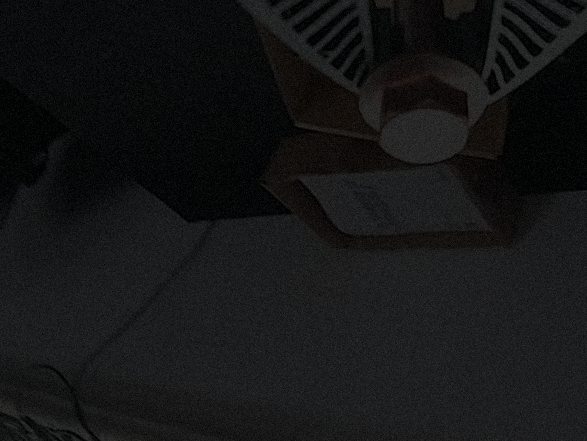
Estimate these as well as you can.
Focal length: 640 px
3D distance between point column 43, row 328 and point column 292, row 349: 20.0 inches
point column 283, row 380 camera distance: 27.5 inches
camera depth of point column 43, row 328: 41.4 inches
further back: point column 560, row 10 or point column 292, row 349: Point column 292, row 349
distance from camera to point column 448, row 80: 4.5 inches
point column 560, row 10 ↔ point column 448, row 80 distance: 0.9 inches
